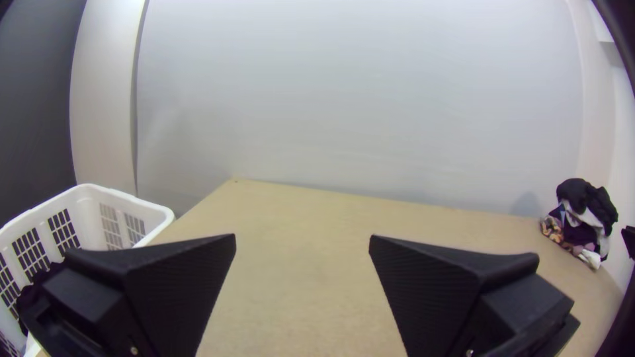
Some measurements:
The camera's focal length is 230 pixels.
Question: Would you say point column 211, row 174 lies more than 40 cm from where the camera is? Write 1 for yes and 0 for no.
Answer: 1

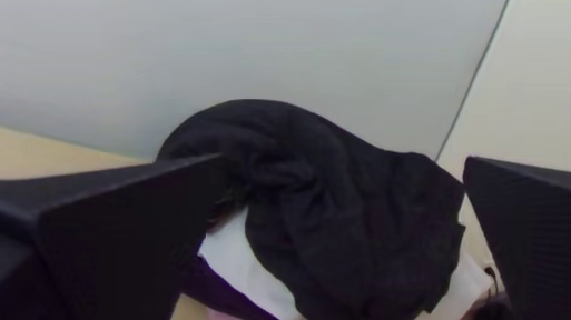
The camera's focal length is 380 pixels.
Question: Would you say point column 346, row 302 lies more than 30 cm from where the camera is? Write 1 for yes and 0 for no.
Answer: 0

